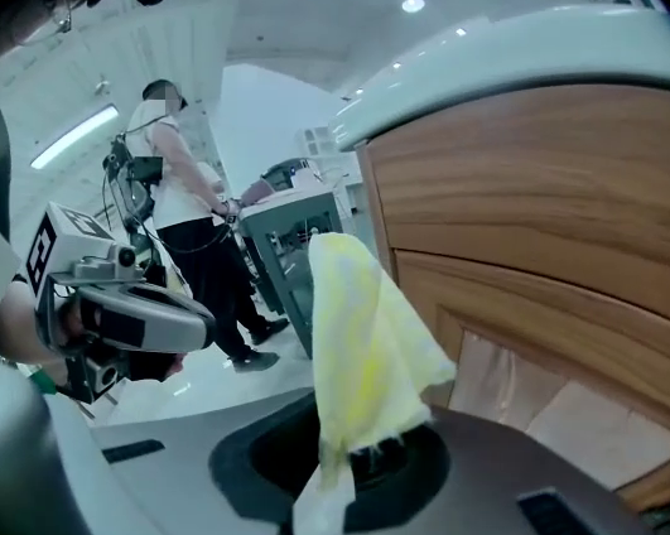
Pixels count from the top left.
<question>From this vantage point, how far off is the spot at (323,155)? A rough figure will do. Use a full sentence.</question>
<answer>The distance between the lens and the spot at (323,155) is 354 cm.</answer>
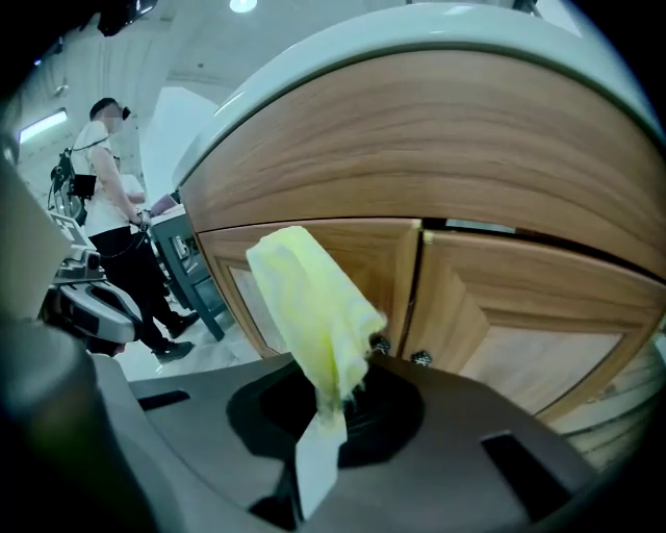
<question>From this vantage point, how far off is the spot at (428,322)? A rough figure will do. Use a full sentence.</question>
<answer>The distance between the lens and the spot at (428,322) is 8 cm.</answer>
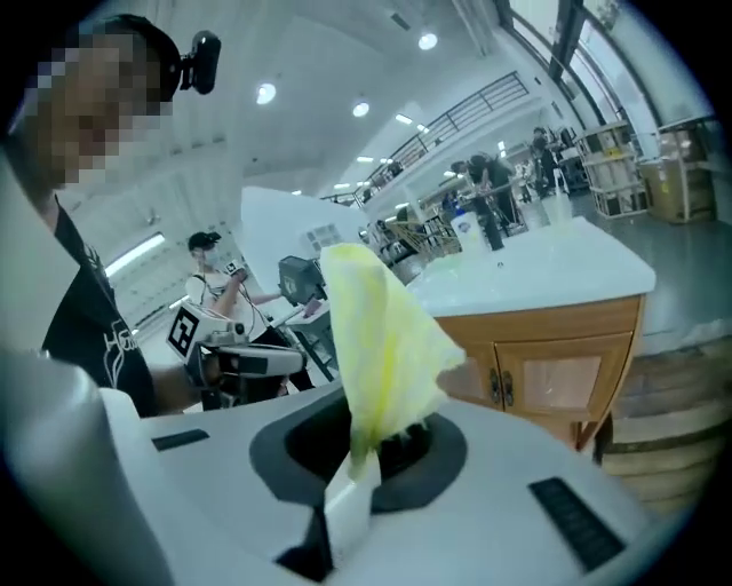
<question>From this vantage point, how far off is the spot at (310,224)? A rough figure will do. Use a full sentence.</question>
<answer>The distance between the lens and the spot at (310,224) is 406 cm.</answer>
